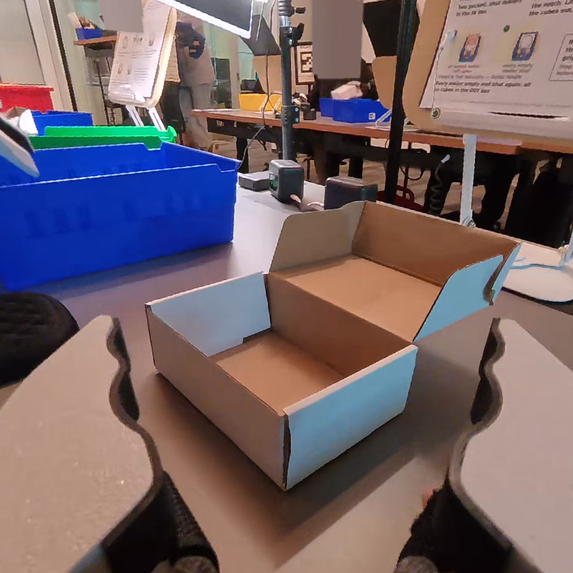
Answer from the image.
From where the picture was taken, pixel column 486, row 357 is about 110 mm away.
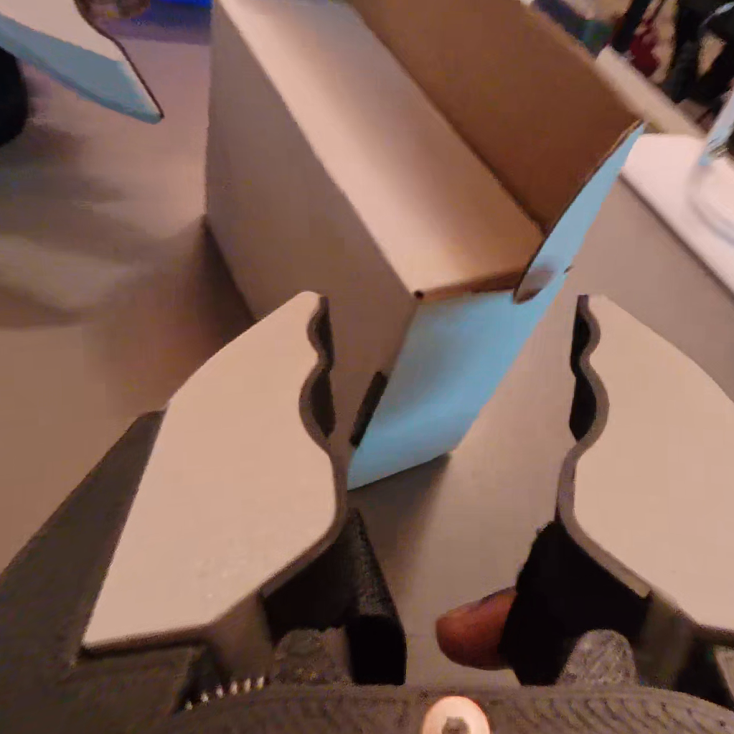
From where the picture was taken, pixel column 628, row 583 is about 64 mm away.
